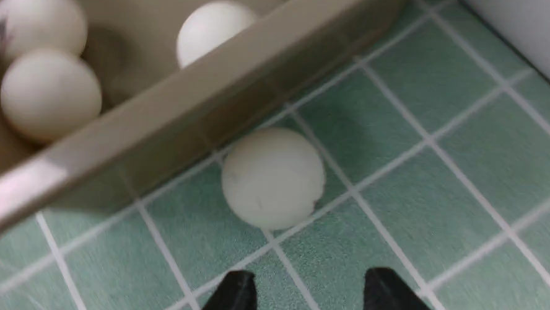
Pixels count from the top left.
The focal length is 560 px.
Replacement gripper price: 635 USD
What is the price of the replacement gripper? The replacement gripper costs 635 USD.
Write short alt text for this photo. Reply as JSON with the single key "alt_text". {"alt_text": "A round white object on a green tiled surface beside a brownish box holding similar objects, with dark gripper tips at the bottom edge."}
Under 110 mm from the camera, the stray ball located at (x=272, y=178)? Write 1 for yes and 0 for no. 0
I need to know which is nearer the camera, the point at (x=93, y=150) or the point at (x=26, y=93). the point at (x=93, y=150)
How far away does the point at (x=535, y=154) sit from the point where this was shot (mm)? 232 mm
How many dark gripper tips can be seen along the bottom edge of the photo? Two dark gripper tips can be seen along the bottom edge.
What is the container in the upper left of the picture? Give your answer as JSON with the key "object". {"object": "open brownish box or tray"}
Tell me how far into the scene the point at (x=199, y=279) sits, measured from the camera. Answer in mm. 236 mm
